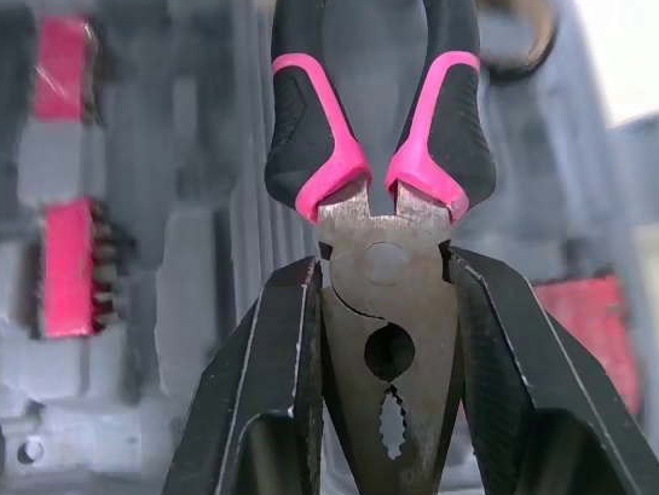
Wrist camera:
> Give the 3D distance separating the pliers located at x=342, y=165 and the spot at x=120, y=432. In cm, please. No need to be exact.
~13 cm
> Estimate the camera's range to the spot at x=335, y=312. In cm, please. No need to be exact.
~9 cm
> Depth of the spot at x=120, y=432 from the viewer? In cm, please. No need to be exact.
~16 cm
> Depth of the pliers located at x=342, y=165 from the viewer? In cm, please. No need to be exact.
~9 cm
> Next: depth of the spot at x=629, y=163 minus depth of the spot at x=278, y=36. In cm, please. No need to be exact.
~9 cm
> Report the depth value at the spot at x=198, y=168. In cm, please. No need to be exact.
~18 cm
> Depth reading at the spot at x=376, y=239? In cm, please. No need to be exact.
~9 cm
